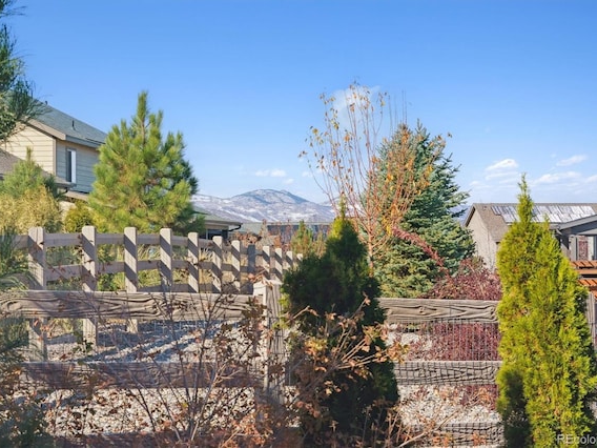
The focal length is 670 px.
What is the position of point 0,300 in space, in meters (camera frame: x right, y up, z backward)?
(-1.84, -0.47, -4.13)

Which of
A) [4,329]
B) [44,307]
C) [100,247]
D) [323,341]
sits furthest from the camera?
[100,247]

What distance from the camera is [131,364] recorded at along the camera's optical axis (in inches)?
168

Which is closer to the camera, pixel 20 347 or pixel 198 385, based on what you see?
pixel 20 347

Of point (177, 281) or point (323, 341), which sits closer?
point (323, 341)

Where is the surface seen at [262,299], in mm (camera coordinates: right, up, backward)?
(-256, -531, -4747)

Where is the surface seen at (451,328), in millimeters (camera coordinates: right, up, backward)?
(1843, -1261, -8136)

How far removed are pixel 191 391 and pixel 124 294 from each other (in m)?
1.15

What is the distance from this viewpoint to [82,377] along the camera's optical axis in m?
4.02

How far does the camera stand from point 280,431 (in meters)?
3.91

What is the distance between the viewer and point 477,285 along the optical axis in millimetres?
9497

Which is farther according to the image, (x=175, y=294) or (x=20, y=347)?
(x=175, y=294)

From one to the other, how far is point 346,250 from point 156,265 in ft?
22.5

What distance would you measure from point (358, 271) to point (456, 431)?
1.66 meters

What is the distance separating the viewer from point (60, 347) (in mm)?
7875

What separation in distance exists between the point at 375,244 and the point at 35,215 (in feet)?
25.0

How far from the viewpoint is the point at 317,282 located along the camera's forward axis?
4315 mm

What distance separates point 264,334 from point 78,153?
74.9 ft

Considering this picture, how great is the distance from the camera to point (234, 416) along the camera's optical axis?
3.96 m

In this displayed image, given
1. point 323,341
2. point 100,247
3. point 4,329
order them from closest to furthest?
point 4,329 < point 323,341 < point 100,247

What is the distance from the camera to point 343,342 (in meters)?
4.16

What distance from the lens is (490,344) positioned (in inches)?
308

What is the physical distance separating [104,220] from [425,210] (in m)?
9.56
